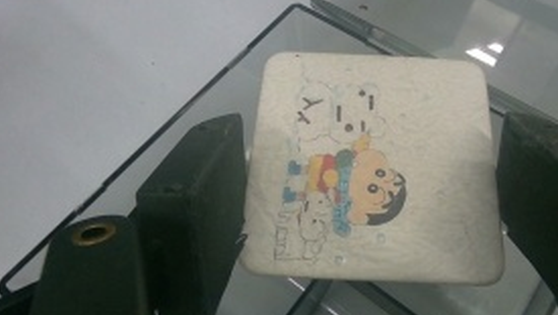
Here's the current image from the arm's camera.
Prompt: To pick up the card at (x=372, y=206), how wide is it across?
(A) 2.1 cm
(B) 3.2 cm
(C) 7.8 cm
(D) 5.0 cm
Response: (D) 5.0 cm

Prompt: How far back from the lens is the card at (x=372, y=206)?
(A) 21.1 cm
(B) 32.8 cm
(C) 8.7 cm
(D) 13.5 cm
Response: (C) 8.7 cm

